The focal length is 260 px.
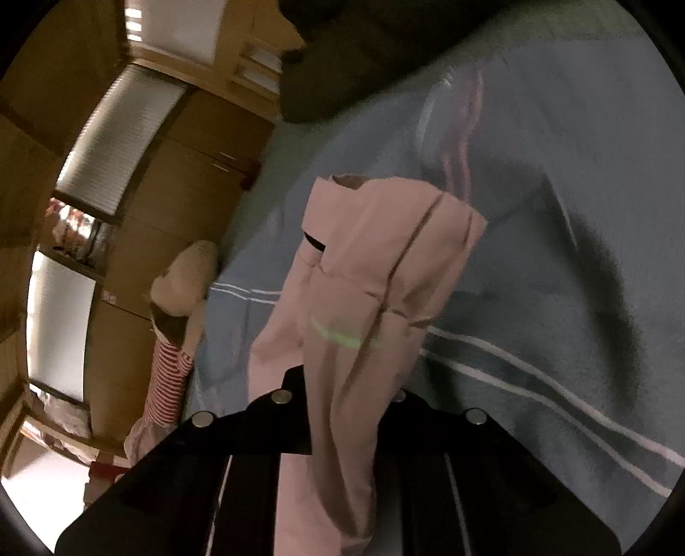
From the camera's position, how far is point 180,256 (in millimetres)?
744

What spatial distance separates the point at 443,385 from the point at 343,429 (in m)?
0.072

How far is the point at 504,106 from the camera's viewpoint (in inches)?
5.21

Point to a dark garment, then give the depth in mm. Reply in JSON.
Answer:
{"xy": [342, 64], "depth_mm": 320}

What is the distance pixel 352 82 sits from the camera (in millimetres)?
334

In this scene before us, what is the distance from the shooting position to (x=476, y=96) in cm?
15.7

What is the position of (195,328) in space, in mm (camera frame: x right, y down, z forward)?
(-419, 146, 681)

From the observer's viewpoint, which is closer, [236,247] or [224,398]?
[224,398]

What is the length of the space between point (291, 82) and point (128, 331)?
3.745 ft

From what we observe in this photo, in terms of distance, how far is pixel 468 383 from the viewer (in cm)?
10.9

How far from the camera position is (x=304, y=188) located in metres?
0.374

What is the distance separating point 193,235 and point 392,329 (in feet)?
3.726

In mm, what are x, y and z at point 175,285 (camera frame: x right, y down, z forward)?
(-497, 20, 691)

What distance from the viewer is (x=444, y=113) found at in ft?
0.596

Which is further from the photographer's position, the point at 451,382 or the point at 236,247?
the point at 236,247

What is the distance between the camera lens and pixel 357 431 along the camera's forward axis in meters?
0.069

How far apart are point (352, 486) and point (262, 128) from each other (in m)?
1.322

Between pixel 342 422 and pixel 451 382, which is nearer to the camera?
pixel 342 422
